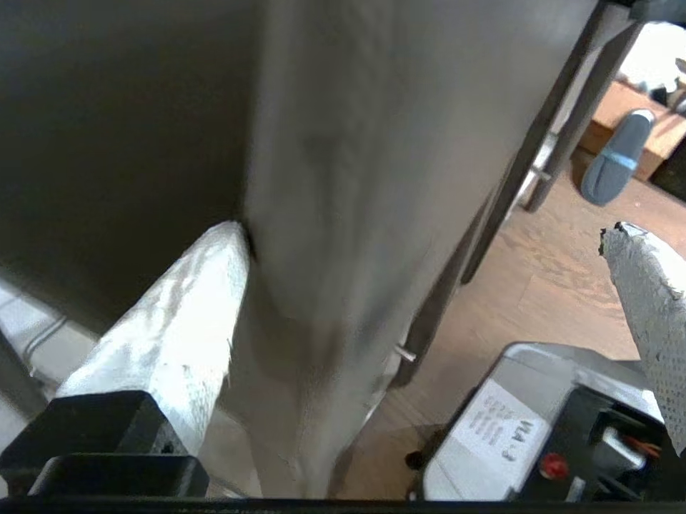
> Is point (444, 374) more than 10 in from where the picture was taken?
Yes.
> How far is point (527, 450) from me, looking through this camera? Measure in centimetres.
53.6 cm.
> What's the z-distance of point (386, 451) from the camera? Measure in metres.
0.744 m.
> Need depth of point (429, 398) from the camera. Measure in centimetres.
82.1 cm.
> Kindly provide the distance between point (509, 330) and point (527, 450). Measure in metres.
0.443 m.
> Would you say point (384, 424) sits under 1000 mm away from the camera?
Yes.
